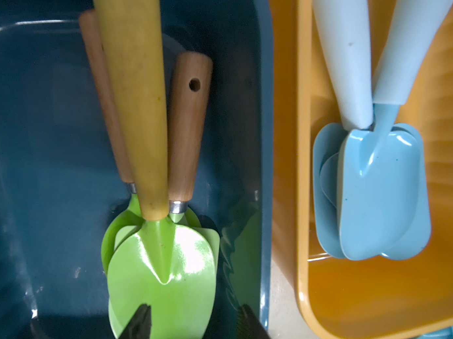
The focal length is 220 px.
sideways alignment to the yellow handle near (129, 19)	2.4 centimetres left
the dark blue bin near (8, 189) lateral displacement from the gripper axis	11.6 centimetres left
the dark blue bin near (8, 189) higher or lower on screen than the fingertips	higher
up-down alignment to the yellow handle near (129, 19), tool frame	10.3 centimetres up
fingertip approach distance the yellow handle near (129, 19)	3.1 centimetres
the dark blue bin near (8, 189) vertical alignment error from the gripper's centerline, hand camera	2.9 centimetres up
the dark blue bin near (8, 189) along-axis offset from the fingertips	5.8 centimetres
